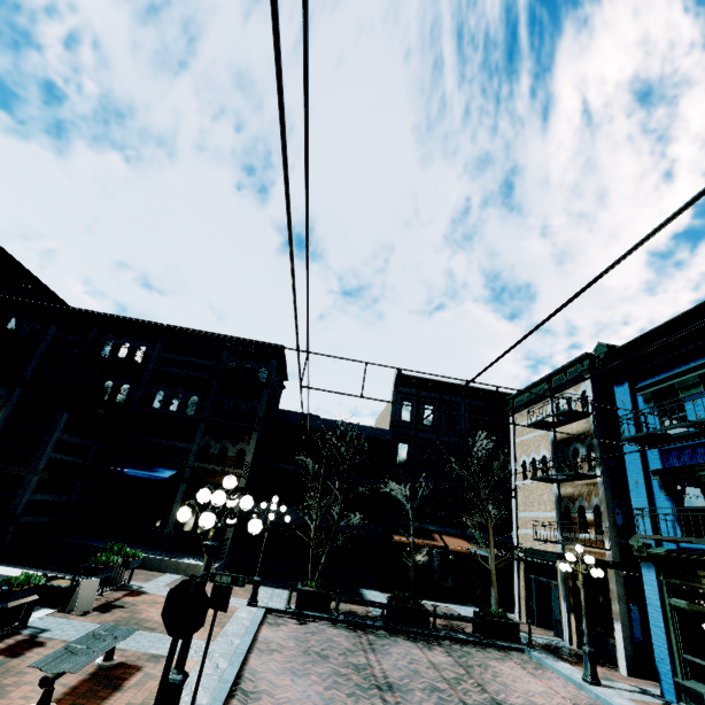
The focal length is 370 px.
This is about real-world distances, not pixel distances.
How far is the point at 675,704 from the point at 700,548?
435 centimetres

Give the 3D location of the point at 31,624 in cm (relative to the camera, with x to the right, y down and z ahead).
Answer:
(-749, 635, 849)

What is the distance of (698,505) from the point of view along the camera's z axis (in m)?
11.2

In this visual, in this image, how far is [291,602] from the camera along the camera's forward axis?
1465cm

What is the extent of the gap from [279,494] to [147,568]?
774 cm

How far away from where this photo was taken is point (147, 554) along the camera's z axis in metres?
16.6

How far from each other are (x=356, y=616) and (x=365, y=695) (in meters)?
6.53

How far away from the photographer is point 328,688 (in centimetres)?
816

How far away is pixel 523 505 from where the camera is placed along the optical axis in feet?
67.1

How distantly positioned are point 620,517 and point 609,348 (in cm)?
676

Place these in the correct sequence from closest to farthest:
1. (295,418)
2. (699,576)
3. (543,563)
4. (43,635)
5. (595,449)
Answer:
(43,635) → (699,576) → (595,449) → (543,563) → (295,418)

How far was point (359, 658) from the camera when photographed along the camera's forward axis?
1024 cm

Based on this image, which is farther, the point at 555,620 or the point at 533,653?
the point at 555,620

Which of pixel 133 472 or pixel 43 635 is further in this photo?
pixel 133 472

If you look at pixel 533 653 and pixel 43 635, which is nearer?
pixel 43 635

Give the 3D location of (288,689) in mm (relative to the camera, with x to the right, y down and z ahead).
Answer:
(-1365, 7205, 7802)

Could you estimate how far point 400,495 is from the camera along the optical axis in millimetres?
17622

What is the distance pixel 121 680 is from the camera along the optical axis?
6.82 m

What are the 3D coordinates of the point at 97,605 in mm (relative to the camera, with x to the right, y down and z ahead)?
(-7375, 7329, 10521)

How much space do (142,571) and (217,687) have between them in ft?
36.5

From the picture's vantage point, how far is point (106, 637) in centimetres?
709

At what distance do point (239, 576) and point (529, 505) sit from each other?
18.5 meters

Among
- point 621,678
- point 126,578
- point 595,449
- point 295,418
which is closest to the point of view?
point 621,678
